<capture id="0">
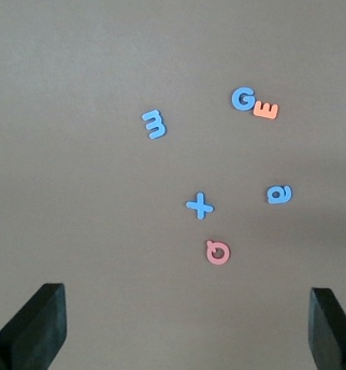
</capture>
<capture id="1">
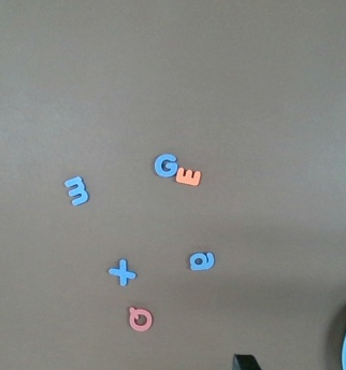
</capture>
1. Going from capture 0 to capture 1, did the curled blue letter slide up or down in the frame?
down
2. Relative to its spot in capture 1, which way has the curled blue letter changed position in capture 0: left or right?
right
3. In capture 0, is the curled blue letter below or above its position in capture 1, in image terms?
above
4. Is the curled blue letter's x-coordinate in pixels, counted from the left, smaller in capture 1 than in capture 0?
yes
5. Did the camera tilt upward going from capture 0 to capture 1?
yes
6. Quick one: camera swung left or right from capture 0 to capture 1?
right
